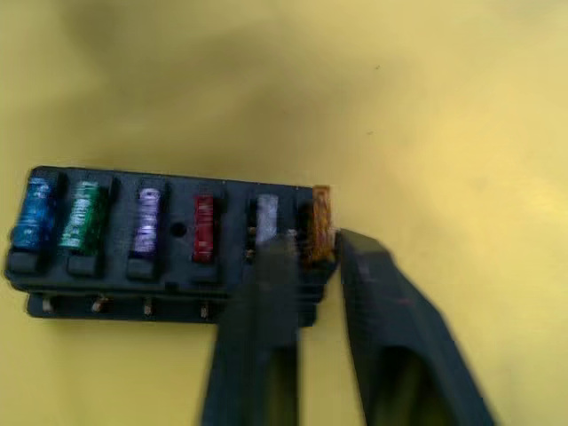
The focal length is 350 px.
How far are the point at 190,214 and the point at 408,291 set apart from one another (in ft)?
0.21

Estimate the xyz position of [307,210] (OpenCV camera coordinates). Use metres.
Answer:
(0.007, 0.000, 0.108)

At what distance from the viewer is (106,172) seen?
108 millimetres

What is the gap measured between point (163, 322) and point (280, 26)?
0.14 m

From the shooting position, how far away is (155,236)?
0.10 meters

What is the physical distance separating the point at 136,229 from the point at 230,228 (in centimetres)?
2.6

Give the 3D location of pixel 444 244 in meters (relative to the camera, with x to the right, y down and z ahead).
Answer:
(0.063, 0.013, 0.137)

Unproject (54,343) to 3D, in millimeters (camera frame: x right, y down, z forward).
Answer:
(-73, 43, 112)

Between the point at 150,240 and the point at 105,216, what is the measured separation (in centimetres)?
1.7

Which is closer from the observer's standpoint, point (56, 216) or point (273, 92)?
point (56, 216)

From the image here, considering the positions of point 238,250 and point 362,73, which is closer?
point 238,250

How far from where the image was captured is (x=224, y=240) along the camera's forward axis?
103mm

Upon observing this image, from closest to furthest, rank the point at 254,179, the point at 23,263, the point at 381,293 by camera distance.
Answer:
1. the point at 381,293
2. the point at 23,263
3. the point at 254,179

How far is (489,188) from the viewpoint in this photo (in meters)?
0.15

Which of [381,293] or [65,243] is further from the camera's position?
[65,243]

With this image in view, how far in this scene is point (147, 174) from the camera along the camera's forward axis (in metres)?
0.11

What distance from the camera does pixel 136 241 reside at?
9.7 cm

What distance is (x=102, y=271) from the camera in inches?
3.83

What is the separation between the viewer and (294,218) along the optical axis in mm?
108

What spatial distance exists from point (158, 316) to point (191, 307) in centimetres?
1.1

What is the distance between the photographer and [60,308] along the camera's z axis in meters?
0.11

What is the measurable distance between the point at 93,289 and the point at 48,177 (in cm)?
3.5

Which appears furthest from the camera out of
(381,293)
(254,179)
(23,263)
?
(254,179)
